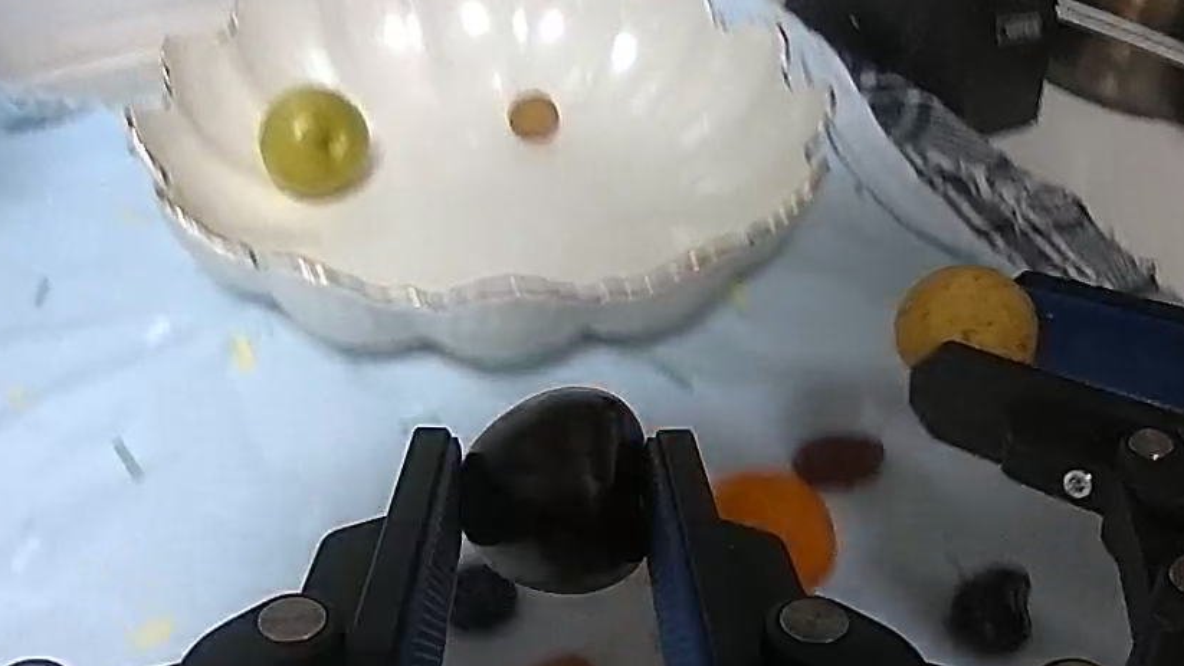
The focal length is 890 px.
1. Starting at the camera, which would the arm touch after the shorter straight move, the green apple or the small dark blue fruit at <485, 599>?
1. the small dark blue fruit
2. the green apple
1
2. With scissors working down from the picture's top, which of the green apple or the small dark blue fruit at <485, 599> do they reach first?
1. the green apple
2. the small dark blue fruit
1
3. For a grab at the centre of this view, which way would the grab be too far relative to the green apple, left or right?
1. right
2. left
1
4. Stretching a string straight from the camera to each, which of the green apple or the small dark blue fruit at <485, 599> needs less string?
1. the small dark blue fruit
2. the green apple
1
